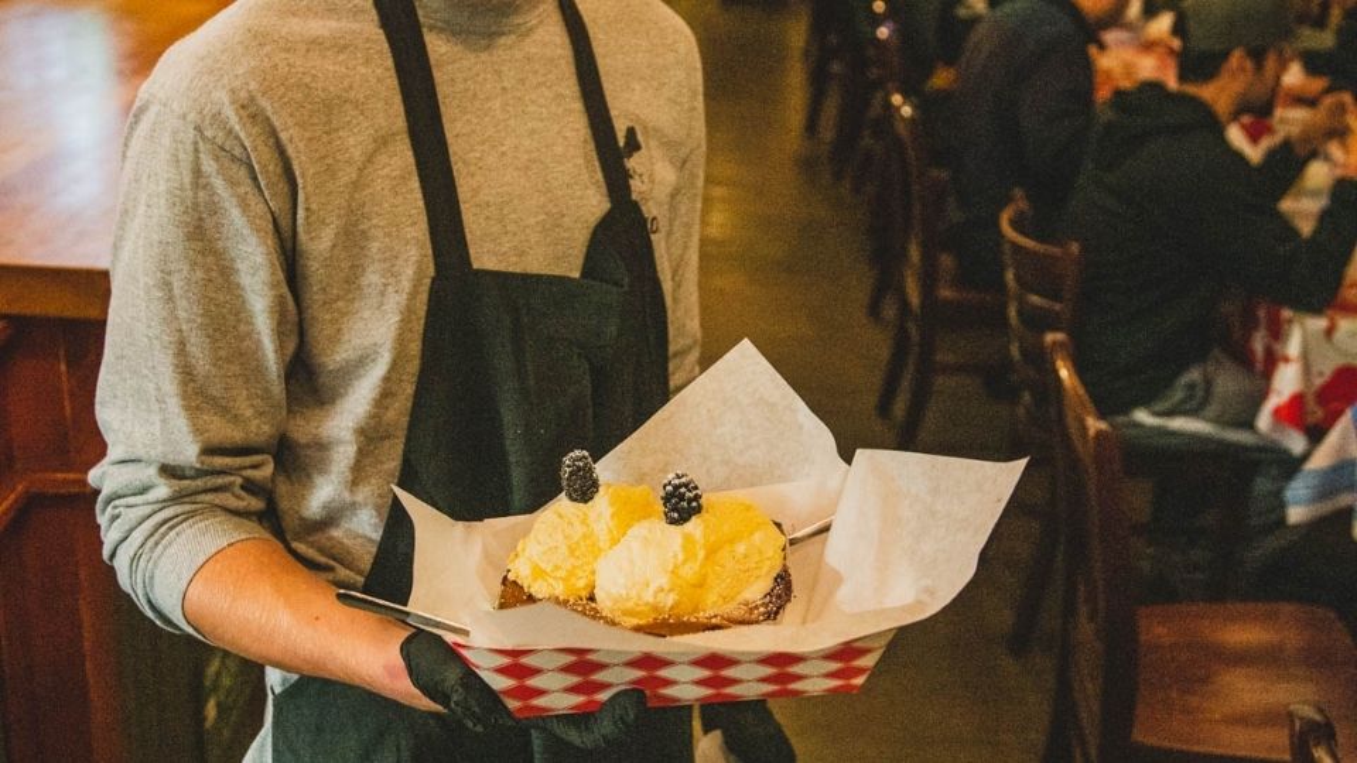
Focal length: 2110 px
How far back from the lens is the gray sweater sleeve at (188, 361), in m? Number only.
1.20
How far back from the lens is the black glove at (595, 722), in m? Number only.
1.17
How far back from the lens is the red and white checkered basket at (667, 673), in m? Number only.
1.14
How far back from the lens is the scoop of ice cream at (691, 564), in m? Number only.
1.21
